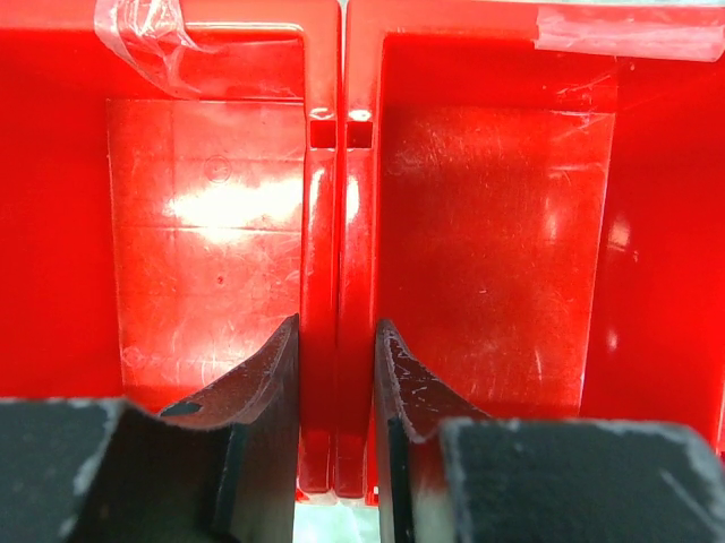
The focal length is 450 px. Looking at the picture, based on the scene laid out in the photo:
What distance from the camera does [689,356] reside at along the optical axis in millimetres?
159

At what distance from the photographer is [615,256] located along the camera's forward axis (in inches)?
7.47

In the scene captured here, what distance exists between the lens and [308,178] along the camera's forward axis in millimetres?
121

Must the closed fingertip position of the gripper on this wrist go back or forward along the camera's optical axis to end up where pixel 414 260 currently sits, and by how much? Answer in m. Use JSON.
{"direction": "forward", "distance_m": 0.048}

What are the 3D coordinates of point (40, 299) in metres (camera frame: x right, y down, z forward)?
(-0.120, 0.009, 0.164)

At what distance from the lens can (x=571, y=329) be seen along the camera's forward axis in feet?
0.668

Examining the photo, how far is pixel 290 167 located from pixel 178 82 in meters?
0.053

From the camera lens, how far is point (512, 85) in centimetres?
15.7

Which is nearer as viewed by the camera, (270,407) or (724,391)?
(270,407)

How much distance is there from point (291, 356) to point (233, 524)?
5.0 centimetres

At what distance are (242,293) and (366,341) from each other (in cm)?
9.2

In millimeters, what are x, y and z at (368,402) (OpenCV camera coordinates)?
(2, 38, 130)

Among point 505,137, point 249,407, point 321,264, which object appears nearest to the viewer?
point 249,407

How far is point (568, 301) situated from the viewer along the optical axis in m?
0.201

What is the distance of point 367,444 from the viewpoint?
13.4 cm

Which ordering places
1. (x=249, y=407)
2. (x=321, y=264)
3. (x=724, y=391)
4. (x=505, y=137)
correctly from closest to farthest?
(x=249, y=407) < (x=321, y=264) < (x=724, y=391) < (x=505, y=137)

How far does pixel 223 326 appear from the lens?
0.204m

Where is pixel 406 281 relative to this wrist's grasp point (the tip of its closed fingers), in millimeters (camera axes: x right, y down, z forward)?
(26, -15, 50)

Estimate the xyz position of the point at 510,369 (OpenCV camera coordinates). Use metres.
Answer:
(0.070, 0.044, 0.207)

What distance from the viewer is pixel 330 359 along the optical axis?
128 millimetres

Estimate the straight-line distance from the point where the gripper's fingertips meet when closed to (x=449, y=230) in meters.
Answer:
0.074

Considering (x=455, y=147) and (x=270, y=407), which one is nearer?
(x=270, y=407)

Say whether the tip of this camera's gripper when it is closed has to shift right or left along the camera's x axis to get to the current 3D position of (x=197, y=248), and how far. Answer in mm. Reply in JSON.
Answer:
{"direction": "left", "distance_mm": 67}

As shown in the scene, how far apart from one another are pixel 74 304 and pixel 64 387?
0.033 m

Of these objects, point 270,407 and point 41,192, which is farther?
point 41,192

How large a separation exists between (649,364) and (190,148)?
0.209 meters

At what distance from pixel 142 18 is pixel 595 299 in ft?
0.663
